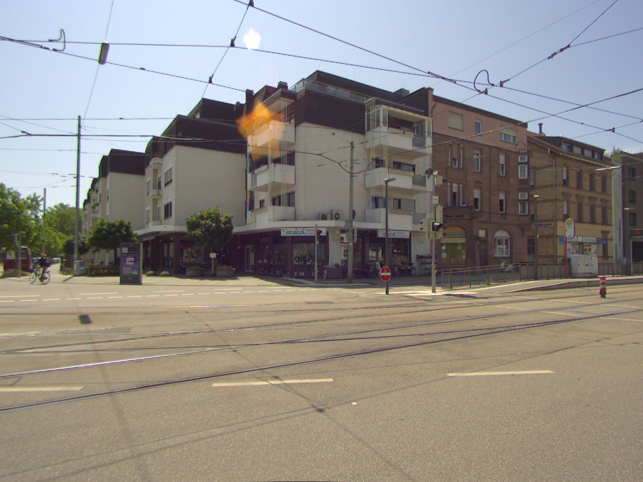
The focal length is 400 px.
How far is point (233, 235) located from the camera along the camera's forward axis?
34.0 m

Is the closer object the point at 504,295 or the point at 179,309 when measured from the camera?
the point at 179,309

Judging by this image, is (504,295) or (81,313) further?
(504,295)

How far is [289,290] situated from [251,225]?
12.9 metres

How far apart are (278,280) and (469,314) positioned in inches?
565

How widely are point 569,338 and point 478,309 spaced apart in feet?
13.2

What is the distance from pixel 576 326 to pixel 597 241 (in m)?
50.4

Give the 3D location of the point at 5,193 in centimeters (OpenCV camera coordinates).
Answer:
(-2656, -389, 3187)

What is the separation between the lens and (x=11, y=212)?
103 feet

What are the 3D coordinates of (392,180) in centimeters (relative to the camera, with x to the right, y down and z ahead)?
(505, -414, 2854)

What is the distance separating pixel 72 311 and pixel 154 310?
2041mm

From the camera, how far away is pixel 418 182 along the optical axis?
30.3 meters

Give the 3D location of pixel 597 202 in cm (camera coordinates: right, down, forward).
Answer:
(3386, -457, 5052)

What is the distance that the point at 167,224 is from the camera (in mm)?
29366

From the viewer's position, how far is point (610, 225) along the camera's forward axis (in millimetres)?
52390

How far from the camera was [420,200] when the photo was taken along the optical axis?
3232 centimetres

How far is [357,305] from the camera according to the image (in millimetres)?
11626

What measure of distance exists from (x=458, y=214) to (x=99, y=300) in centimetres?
2844

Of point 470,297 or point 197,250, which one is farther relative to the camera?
point 197,250

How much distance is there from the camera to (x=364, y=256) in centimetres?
2906

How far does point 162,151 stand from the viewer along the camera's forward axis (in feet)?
113

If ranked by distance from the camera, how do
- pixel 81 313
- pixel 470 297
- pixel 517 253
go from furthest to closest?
pixel 517 253
pixel 470 297
pixel 81 313

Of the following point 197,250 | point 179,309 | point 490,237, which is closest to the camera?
point 179,309
